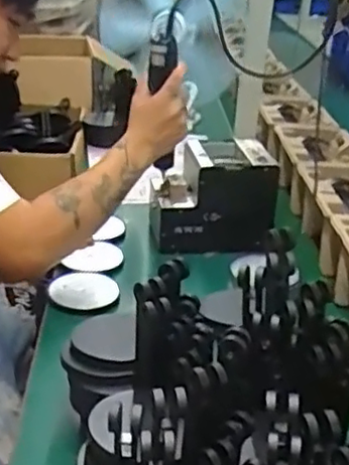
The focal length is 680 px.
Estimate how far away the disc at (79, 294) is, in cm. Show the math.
Edge pixels: (47, 292), (120, 292)
Real size ≈ 10.2 cm
Size in the image = 120 − 47 = 73 px
Depth = focal length × real size / size in the image = 680 × 10.2 / 73 = 95.0 cm
